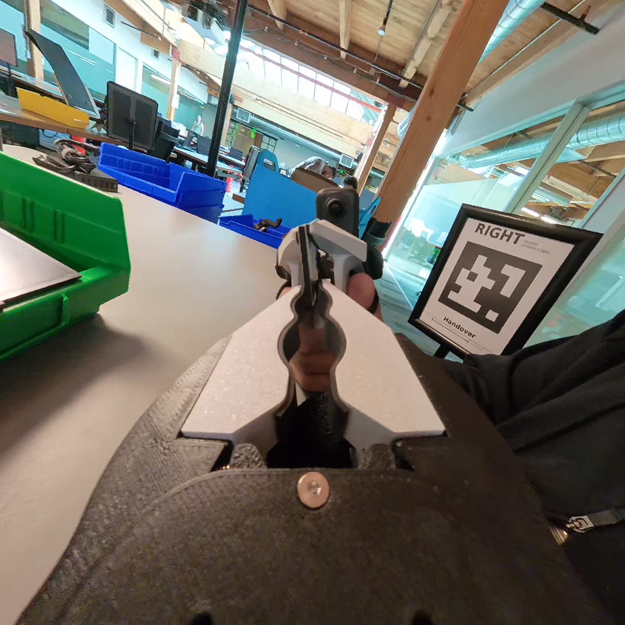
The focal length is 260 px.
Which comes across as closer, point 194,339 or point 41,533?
point 41,533

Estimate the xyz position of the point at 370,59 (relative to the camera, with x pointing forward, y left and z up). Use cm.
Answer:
(448.8, -99.4, 433.7)

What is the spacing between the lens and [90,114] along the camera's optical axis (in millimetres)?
2108

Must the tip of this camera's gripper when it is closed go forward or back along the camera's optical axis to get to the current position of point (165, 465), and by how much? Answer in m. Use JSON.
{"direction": "back", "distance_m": 0.094}

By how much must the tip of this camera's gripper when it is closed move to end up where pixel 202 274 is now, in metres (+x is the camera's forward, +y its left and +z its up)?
(0.223, 0.158, 0.037)

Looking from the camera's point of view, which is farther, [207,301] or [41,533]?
[207,301]

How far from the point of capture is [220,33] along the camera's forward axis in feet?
14.452

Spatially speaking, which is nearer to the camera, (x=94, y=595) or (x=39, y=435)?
(x=94, y=595)

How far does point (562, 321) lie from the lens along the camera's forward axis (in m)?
1.800

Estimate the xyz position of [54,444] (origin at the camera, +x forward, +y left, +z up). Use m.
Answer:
(0.141, 0.139, -0.071)

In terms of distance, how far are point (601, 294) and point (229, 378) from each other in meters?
2.404

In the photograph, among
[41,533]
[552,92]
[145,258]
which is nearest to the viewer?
[41,533]

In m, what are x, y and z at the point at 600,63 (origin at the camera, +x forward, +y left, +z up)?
(2.063, -2.267, 1.960)

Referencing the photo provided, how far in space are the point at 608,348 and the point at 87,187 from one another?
0.544 metres

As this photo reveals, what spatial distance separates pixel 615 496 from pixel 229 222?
29.18 inches

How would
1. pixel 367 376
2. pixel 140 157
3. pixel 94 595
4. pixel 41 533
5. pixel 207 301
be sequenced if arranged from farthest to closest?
pixel 140 157 → pixel 207 301 → pixel 41 533 → pixel 367 376 → pixel 94 595

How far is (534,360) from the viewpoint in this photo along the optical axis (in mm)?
371

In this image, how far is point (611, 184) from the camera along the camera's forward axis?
1.615 meters

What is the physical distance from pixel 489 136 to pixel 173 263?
14.827 feet

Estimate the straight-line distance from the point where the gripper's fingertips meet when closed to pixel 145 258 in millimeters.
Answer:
309

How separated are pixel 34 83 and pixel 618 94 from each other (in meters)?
6.670

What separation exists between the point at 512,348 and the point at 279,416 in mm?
609

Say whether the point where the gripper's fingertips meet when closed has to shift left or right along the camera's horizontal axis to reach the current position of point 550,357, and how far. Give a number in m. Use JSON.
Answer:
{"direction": "right", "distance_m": 0.325}

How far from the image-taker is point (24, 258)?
17.1cm

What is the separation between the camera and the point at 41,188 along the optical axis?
0.659ft

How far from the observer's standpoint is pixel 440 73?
1312mm

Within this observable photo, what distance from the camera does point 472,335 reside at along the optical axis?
583mm
